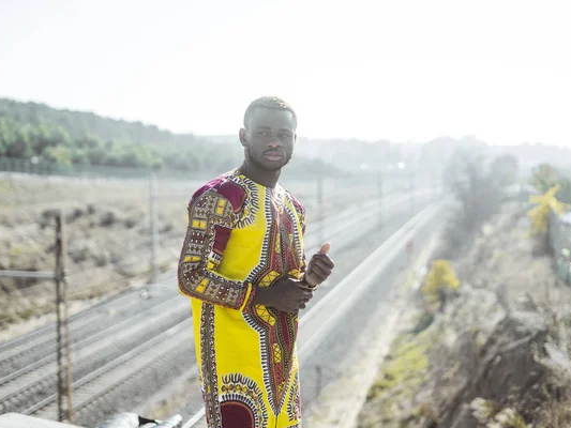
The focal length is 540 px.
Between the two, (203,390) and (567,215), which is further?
(567,215)

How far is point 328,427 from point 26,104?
2665 centimetres

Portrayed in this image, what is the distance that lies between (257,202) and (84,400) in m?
7.33

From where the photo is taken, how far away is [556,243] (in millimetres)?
17988

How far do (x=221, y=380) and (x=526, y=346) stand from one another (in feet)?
22.5

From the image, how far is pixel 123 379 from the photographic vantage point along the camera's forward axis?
30.6 feet

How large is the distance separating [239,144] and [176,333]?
8210 mm

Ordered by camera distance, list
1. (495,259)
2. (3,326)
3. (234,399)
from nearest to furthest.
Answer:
(234,399) < (3,326) < (495,259)

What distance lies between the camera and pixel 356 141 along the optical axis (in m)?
74.2

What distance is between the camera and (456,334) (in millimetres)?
13750

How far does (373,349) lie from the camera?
15.1m

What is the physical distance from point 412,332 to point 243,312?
16165mm

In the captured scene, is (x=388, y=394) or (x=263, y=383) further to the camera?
(x=388, y=394)

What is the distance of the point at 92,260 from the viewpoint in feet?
72.0

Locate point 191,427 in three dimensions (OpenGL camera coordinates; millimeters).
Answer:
(-577, -1308, -3293)

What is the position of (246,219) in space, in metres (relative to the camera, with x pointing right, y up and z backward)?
(-0.15, -0.02, -2.06)

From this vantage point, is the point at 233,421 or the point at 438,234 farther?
the point at 438,234

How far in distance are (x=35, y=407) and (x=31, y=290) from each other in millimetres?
10794

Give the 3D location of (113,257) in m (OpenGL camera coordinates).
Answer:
(-7.47, -1.88, -23.22)

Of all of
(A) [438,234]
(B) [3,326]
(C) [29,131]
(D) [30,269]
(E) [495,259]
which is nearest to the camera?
(B) [3,326]

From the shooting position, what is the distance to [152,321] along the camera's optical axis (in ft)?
42.8

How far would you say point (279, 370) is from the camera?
7.14ft

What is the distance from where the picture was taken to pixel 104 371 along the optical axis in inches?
380
